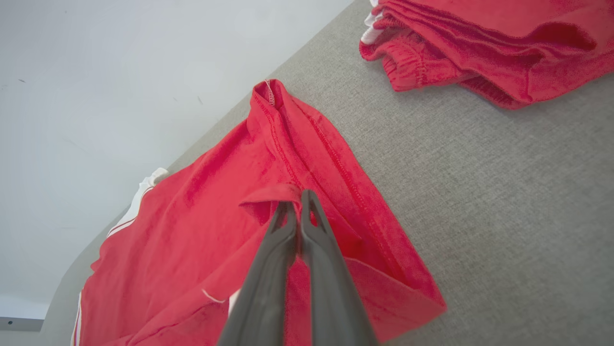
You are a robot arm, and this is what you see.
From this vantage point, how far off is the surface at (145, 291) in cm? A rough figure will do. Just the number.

25

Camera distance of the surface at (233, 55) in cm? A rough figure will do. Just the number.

47

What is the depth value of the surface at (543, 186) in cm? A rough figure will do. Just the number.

11

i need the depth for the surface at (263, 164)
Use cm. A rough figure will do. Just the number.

24

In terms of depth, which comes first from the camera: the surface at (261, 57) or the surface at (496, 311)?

surface at (496, 311)

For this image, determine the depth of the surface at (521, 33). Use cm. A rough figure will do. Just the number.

11

